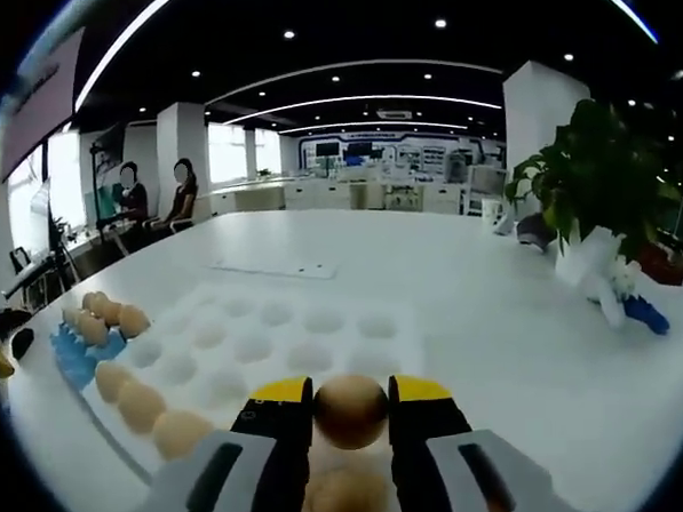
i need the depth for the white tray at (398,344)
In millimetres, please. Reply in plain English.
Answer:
The distance between the lens and the white tray at (398,344) is 194 millimeters.
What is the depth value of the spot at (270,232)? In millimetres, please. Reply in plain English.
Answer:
In camera coordinates, the spot at (270,232) has a depth of 699 millimeters.
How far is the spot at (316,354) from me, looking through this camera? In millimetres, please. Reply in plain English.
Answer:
The picture puts the spot at (316,354) at a depth of 188 millimeters.
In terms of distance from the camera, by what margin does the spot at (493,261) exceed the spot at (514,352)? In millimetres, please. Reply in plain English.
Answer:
Subtracting the depth of the spot at (514,352) from that of the spot at (493,261) gives 235 millimeters.
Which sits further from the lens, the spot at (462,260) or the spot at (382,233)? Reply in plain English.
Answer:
Of the spot at (382,233) and the spot at (462,260), the camera is farther from the spot at (382,233).
